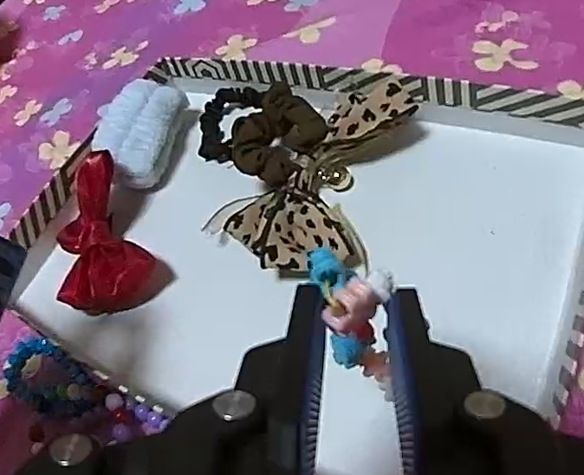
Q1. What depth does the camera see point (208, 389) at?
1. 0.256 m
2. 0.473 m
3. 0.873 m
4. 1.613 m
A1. 1. 0.256 m

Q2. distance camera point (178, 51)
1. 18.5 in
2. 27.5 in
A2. 1. 18.5 in

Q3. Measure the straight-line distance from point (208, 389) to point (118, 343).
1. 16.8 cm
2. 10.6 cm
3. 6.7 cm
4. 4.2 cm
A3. 3. 6.7 cm

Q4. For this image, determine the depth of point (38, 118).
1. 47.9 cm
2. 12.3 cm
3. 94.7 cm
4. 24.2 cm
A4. 1. 47.9 cm

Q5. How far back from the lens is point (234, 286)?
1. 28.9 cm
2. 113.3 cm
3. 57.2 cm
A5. 1. 28.9 cm

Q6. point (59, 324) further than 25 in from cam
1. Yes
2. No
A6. 2. No

